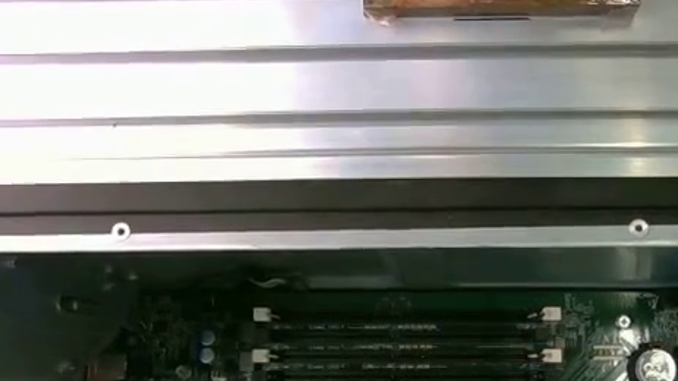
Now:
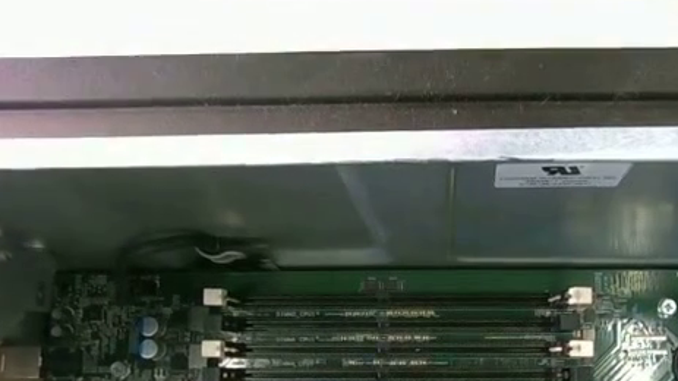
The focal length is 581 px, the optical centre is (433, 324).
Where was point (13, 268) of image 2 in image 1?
[115, 296]
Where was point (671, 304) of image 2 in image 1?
[626, 319]
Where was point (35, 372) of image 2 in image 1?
[121, 374]
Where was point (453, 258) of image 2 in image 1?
[451, 283]
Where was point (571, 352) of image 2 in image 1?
[544, 358]
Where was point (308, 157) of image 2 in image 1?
[361, 245]
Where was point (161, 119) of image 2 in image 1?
[270, 220]
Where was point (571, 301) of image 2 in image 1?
[545, 317]
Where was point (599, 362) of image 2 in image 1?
[567, 366]
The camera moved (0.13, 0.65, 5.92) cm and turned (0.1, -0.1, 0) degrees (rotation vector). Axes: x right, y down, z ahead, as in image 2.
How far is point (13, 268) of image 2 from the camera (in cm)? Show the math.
Match in image 1: (115, 296)
Lens distortion: small
With the camera's turn undone = (115, 296) rotated by (-0.1, 0.1, 0) degrees = (116, 297)
Shift in x = 116 - 13 = 103 px
Pixels from centre = 116 - 433 = -317 px
Depth = (focal length * move right - pixels from centre * move ahead) / shift = (581 * 0.13 - (-317) * 5.92) / 103 = (75.53 - (-1876.64)) / 103 = 1952.17 / 103 = 19.0 cm
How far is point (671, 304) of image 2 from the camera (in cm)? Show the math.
Match in image 1: (626, 319)
Lens distortion: small
With the camera's turn undone = (626, 319) rotated by (-0.1, 0.1, 0) degrees = (627, 320)
Shift in x = 627 - 671 = -44 px
Pixels from centre = 627 - 433 = 194 px
Depth = (focal length * move right - pixels from centre * move ahead) / shift = (581 * 0.13 - 194 * 5.92) / (-44) = (75.53 - 1148.48) / (-44) = -1072.95 / (-44) = 24.4 cm
